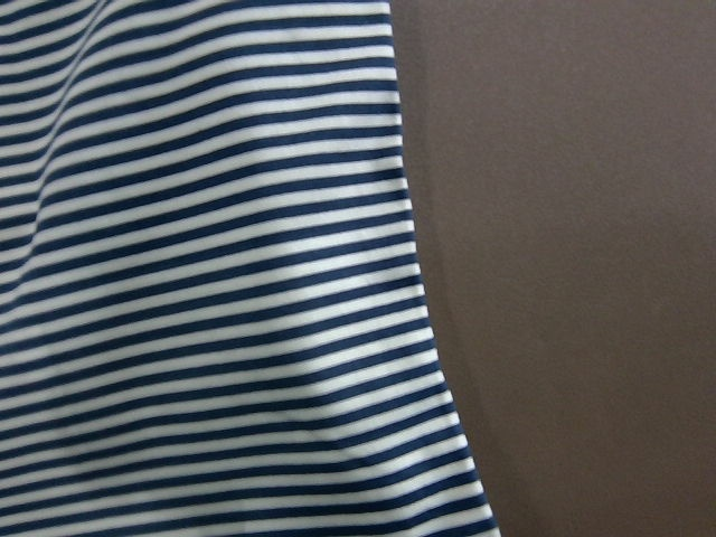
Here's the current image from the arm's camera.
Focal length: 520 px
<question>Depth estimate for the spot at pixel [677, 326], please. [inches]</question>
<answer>5.8 in</answer>
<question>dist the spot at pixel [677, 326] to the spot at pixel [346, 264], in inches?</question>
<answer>3.8 in</answer>
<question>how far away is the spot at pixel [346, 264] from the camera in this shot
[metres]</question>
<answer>0.139 m</answer>
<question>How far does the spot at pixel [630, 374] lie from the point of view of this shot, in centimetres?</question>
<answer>14.8 cm</answer>
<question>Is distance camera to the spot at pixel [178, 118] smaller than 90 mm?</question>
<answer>nope</answer>
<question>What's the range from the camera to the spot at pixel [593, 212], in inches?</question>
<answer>5.9 in</answer>
